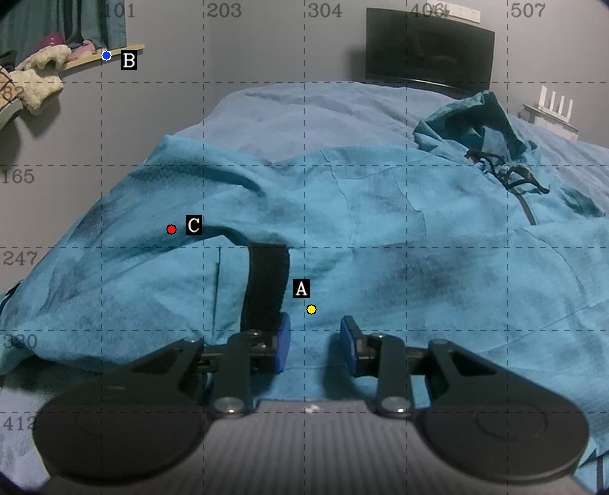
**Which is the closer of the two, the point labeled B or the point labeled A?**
The point labeled A

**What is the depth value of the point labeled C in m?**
0.190 m

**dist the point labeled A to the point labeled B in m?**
1.601 m

